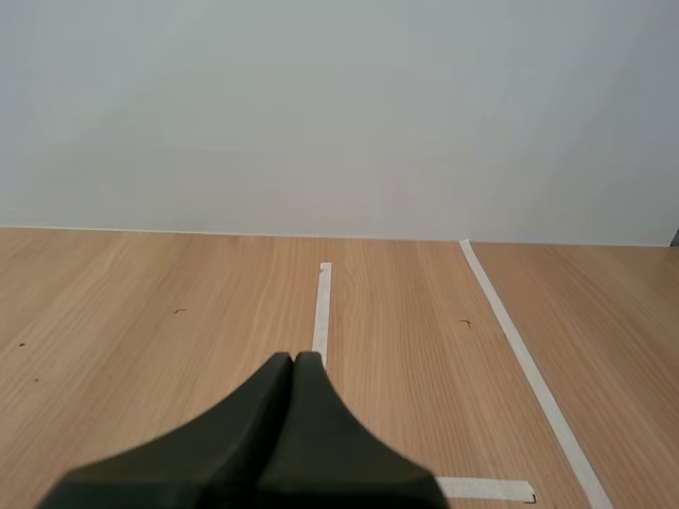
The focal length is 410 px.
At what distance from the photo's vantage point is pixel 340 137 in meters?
0.433

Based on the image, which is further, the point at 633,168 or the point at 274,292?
the point at 633,168

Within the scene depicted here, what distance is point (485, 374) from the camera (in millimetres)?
313

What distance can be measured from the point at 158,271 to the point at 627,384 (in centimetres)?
42.6

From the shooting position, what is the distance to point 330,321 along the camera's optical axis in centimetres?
36.0

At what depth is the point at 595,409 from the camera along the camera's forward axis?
0.288 meters

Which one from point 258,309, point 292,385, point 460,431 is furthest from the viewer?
point 258,309

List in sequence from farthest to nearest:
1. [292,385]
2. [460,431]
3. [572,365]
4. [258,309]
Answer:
[258,309] > [572,365] > [460,431] > [292,385]

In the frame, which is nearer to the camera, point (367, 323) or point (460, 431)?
point (460, 431)

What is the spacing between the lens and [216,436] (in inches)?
2.58

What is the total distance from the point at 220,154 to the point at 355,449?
426 millimetres

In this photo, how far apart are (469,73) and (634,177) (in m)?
0.229

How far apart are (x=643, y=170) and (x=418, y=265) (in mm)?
272

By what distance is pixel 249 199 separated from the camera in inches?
18.56

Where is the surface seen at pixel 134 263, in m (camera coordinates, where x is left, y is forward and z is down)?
(0.220, 0.429, 0.006)

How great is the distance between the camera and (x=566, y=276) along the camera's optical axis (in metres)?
0.438

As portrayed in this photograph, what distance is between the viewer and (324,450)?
6.3 centimetres

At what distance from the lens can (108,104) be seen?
0.416 metres

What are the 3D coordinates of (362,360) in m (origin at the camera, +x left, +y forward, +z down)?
(-0.014, 0.322, 0.080)

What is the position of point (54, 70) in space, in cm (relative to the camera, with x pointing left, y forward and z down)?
(28.4, 39.9, -18.4)

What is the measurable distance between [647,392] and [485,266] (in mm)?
187

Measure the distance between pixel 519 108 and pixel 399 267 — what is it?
0.669ft

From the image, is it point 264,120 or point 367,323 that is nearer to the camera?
point 367,323
